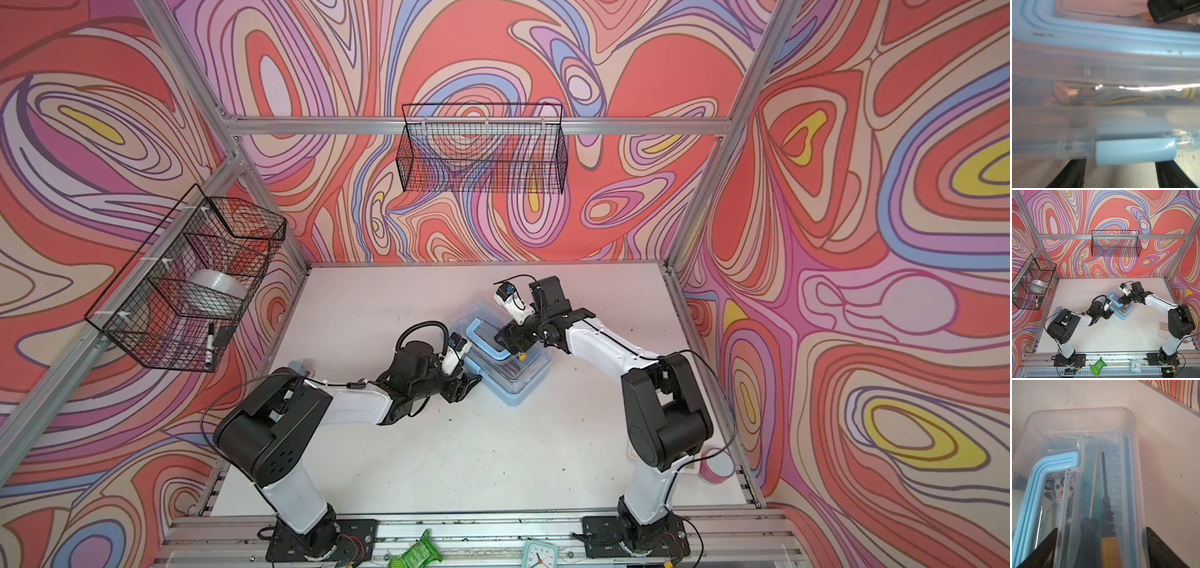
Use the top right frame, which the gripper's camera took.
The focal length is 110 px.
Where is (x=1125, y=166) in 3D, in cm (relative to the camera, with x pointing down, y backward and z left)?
(8.2, -12.7, -2.4)

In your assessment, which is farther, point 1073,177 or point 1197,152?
point 1197,152

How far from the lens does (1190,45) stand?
6.2 cm

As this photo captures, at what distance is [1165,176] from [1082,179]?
0.227 ft

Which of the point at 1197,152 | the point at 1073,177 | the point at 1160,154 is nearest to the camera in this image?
the point at 1160,154

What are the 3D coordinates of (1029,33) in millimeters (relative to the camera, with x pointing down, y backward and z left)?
(-36, -74, 47)

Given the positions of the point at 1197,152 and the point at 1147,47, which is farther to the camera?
the point at 1197,152

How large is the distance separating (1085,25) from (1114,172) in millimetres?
141

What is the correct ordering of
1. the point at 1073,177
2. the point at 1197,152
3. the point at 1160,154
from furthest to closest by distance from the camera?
1. the point at 1197,152
2. the point at 1073,177
3. the point at 1160,154

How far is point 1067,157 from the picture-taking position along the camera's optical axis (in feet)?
0.214

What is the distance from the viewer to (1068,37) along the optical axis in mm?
70

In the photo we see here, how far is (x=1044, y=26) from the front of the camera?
72mm

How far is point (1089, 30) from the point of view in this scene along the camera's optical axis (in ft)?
0.225

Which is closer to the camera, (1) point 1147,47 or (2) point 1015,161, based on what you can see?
(1) point 1147,47

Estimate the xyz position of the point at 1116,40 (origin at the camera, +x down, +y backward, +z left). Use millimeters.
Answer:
(-32, -67, -7)

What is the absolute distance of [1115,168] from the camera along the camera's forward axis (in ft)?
0.414

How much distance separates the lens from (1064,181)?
6.8cm

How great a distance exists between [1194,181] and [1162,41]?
15.9 cm

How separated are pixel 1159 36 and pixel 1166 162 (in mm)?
78

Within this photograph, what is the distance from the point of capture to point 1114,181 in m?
0.121

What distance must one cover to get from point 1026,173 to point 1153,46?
171 millimetres

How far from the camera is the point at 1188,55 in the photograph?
6.6 centimetres

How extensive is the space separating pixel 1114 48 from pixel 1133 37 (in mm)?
14
